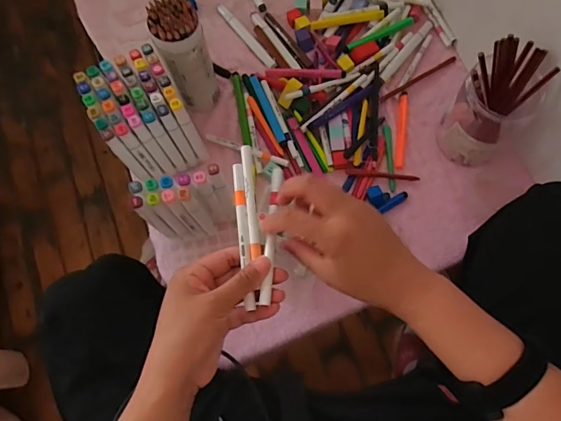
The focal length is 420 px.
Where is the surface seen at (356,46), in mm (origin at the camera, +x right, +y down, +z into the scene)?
(125, -267, 682)

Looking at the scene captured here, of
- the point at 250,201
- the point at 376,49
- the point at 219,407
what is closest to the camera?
the point at 250,201

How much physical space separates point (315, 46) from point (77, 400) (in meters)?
0.62

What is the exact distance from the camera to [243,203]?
1.317 feet

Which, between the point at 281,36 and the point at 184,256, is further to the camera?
the point at 281,36

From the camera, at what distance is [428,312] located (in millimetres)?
344

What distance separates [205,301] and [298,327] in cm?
26.3

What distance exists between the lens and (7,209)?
1.24 m

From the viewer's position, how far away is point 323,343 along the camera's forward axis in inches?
43.14

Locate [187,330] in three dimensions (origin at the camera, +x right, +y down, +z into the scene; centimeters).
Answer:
(-7.3, 9.5, 34.0)

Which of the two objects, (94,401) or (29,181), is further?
(29,181)

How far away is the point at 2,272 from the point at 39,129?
43.5cm

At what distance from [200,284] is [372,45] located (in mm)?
512

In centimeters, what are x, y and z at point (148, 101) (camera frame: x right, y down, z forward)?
(-15.8, -13.0, 52.0)

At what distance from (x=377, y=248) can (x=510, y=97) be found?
353 millimetres

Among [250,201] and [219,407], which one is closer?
[250,201]

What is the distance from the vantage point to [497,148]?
63.3 centimetres

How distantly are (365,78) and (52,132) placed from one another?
1.05 meters

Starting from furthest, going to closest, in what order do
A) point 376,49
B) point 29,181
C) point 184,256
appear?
point 29,181 > point 376,49 > point 184,256

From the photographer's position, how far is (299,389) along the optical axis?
0.51m

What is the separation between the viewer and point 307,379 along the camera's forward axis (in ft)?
3.57

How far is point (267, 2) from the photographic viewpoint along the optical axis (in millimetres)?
750

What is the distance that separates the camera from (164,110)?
51.6 cm
